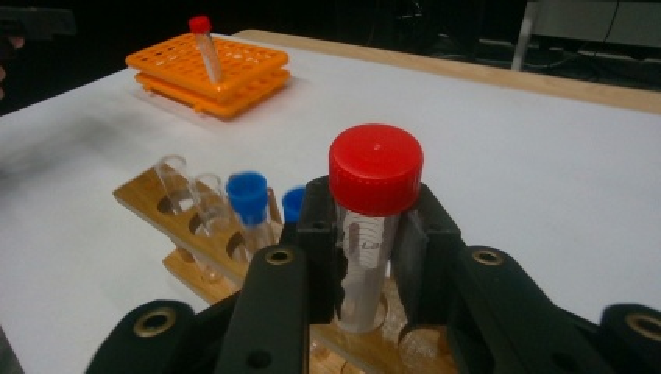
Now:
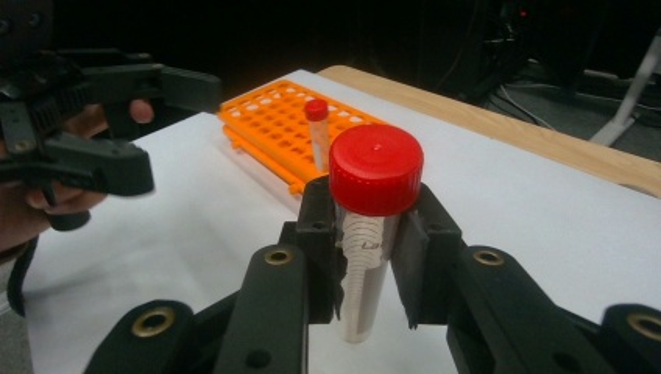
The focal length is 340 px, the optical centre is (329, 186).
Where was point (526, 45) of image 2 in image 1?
[434, 21]
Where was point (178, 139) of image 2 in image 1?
[93, 93]
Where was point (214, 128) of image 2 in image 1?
[128, 81]
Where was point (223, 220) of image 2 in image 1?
[138, 140]
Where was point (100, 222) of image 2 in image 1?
[19, 157]
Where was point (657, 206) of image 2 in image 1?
[472, 86]
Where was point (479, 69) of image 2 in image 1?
[393, 43]
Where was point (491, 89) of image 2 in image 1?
hidden
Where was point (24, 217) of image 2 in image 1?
out of view
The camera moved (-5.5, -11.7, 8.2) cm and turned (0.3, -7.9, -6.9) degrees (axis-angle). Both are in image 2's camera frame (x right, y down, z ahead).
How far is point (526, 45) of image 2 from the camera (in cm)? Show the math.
In image 1: (434, 21)
Lens distortion: small
Without the rotation = (434, 21) rotated by (-0.3, 7.9, 6.9) degrees = (508, 31)
Parallax in x = 508 - 526 = -18 px
Pixels from centre = 508 - 329 = 179 px
Depth = (focal length · move right - pixels from centre · move ahead) / parallax = (340 · (-5.5) - 179 · 8.2) / (-18) = (-1870 - 1467.8) / (-18) = -3337.8 / (-18) = 185.4 cm
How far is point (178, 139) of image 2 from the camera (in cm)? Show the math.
In image 1: (93, 93)
Lens distortion: small
Without the rotation = (93, 93) rotated by (-0.3, 7.9, 6.9) degrees = (168, 79)
Parallax in y = 79 - 139 = -60 px
Pixels from centre = 79 - 186 = -107 px
Depth = (focal length · move down - pixels from centre · move ahead) / parallax = (340 · (-11.7) - (-107) · 8.2) / (-60) = (-3978 - (-877.4)) / (-60) = -3100.6 / (-60) = 51.7 cm
